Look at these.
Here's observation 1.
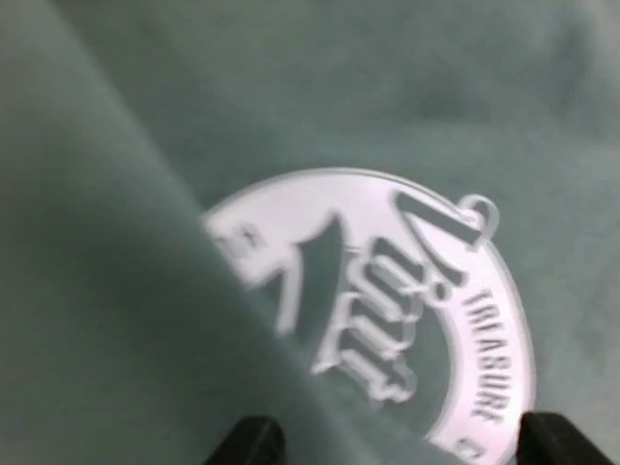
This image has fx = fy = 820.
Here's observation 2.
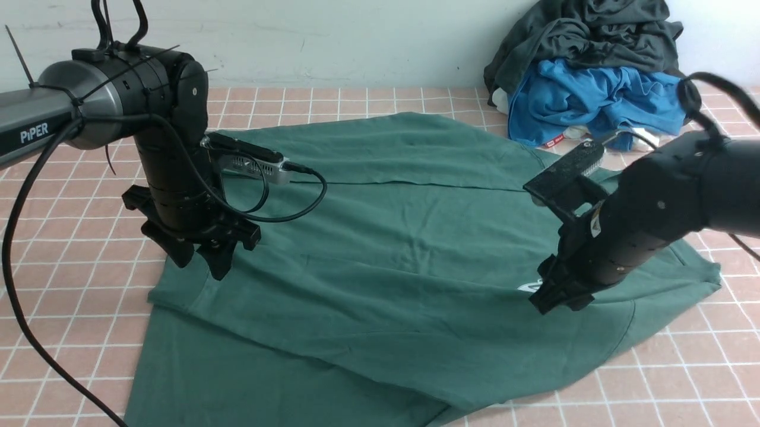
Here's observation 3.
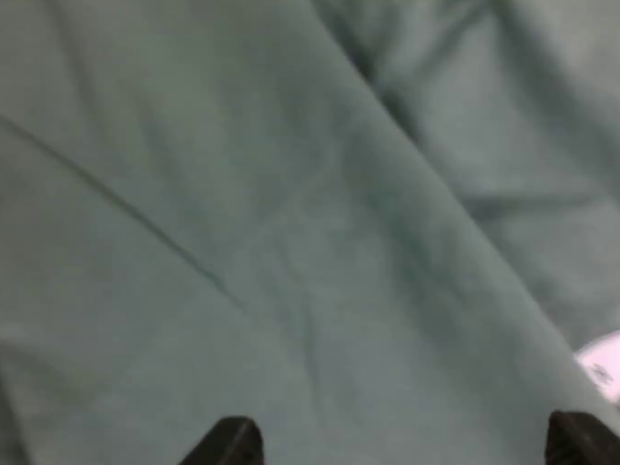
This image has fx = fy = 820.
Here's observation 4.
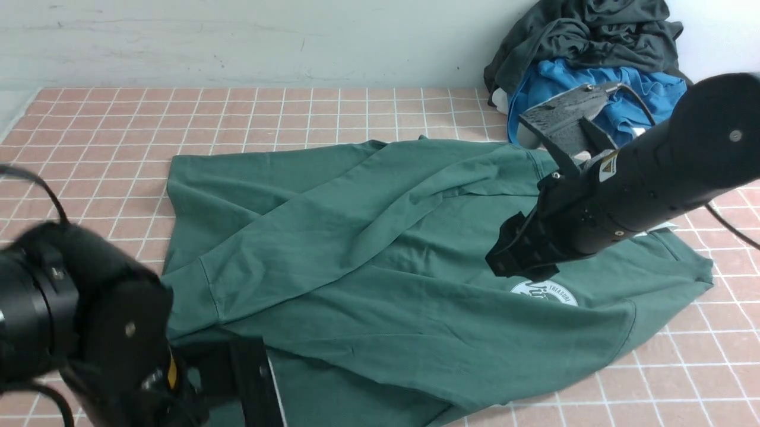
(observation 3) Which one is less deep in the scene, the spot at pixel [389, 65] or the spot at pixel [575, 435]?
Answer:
the spot at pixel [575, 435]
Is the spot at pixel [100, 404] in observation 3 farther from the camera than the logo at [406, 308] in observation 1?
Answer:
yes
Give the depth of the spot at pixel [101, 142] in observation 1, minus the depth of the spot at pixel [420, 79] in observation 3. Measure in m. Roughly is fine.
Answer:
-0.11 m
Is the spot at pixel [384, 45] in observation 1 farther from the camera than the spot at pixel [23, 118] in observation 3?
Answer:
no
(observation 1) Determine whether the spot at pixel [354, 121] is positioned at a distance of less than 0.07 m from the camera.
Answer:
no
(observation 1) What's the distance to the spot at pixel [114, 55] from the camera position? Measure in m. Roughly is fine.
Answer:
about 0.17 m
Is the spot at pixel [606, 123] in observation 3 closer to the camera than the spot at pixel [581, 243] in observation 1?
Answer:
no
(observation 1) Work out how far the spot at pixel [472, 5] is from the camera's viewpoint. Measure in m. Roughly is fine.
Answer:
about 0.18 m
